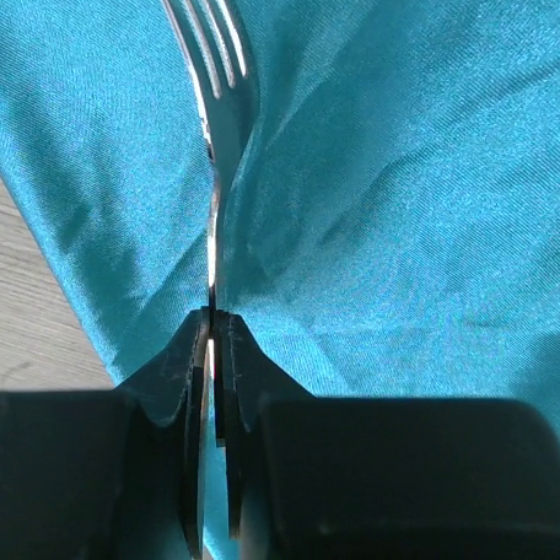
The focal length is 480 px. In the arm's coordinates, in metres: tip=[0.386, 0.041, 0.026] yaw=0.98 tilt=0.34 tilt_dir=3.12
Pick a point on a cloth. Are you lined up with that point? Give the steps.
Cloth: at (421, 231)
Spot straight below the gripper: (222, 305)
Error right in the image ≈ 0.055 m
Error up in the image ≈ 0.032 m
Image right, in the arm's axes = (cos(yaw), sin(yaw)) = (cos(0.98), sin(0.98)) = (0.557, 0.830)
Image up, in the arm's axes = (-sin(yaw), cos(yaw)) = (-0.830, 0.557)
Move = error right × image right + error up × image up = 0.055 × (0.557, 0.830) + 0.032 × (-0.830, 0.557) = (0.004, 0.063) m
Target = tip + move = (0.386, 0.041) + (0.004, 0.063) = (0.390, 0.104) m
Distance to move = √(0.004² + 0.063²) = 0.063 m
Lined up (within 0.02 m)? 0.063 ≥ 0.02, so no
